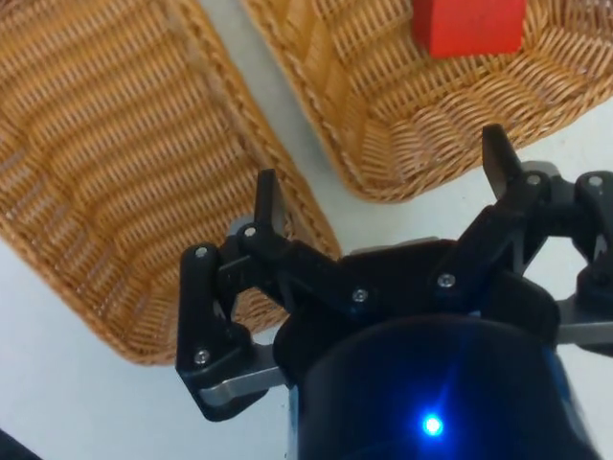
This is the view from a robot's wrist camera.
Question: So how far away from us is the red cube @ <469, 25> in this picture?
Answer: about 317 mm

Question: So how far away from us is the spot at <59, 378> in this picture?
Answer: about 557 mm

Question: So how far away from us is the spot at <430, 139> in this picture?
Answer: about 389 mm

Question: So how far away from us is the spot at <165, 74> in this picture?
Answer: about 388 mm

Question: So how far away from us is the spot at <257, 75> in this picture?
Answer: about 389 mm

Question: So how far away from us is the spot at <183, 180> in this picture?
Answer: about 434 mm

